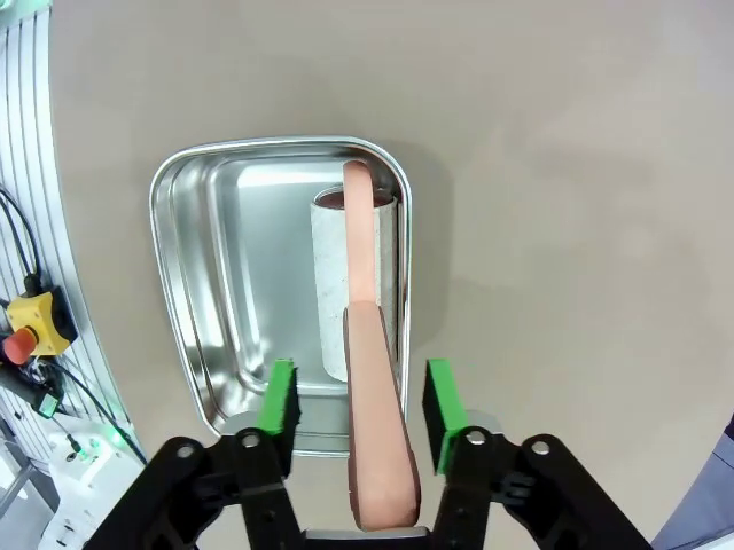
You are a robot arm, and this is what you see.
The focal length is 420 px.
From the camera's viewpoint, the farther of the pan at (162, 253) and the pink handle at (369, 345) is the pan.
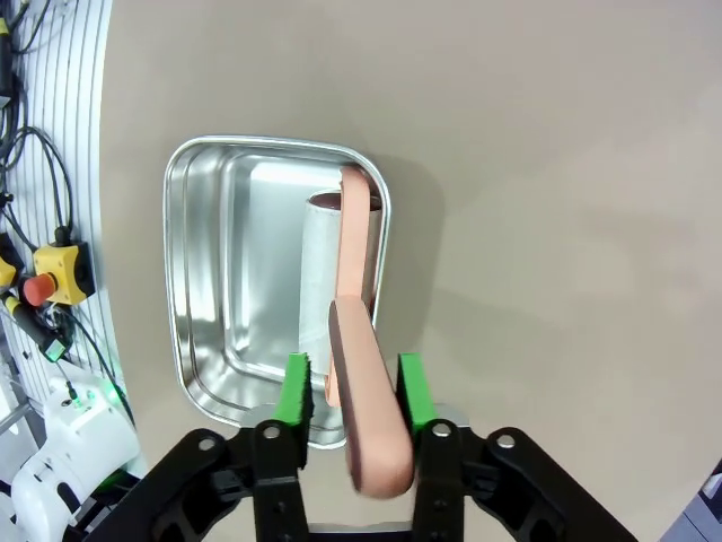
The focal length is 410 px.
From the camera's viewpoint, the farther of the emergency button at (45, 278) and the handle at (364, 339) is the emergency button.
